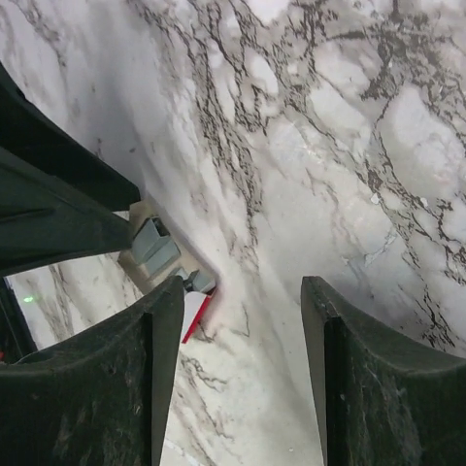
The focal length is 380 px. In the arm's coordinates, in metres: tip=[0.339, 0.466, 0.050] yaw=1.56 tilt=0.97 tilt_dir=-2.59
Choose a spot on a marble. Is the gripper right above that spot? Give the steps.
Marble: pixel (371, 146)
Spot straight below the gripper: (283, 269)
Gap right in the picture ≈ 0.039 m
Gap up in the picture ≈ 0.051 m
Picture right, in the arm's axes = (cos(yaw), sin(yaw)) = (cos(1.56), sin(1.56)) = (0.011, 1.000)
Picture up, in the arm's axes = (-sin(yaw), cos(yaw)) = (-1.000, 0.011)
Move = gap right · picture right + gap up · picture up = 0.039 · (0.011, 1.000) + 0.051 · (-1.000, 0.011) = (-0.051, 0.040) m
New position = tip + move = (0.339, 0.466) + (-0.051, 0.040) = (0.288, 0.506) m
Length of the move = √((-0.051)² + 0.040²) = 0.065 m
Lined up (within 0.02 m)? 0.065 ≥ 0.02, so no
